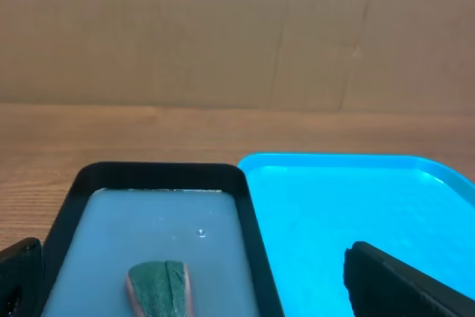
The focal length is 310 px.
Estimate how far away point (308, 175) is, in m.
0.425
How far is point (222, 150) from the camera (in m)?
0.482
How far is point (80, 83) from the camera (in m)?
0.603
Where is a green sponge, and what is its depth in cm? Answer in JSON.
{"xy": [157, 279], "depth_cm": 24.6}
